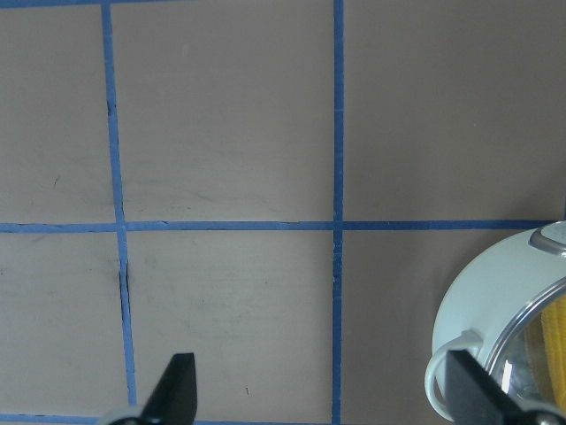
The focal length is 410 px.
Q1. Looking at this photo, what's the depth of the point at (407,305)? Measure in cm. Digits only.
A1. 44.8

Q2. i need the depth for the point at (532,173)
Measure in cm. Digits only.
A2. 42.2

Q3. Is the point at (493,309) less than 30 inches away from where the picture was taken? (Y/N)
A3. Y

